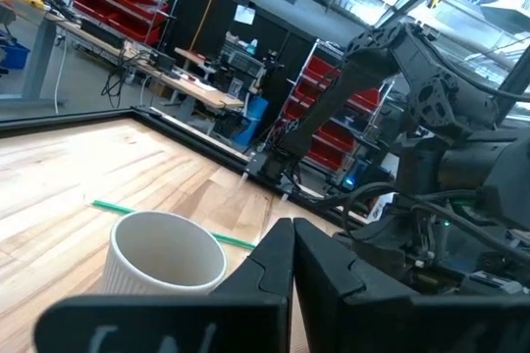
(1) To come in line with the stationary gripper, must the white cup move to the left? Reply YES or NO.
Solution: NO
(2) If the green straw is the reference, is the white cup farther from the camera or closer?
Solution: closer
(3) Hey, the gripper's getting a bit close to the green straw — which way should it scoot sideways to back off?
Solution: right
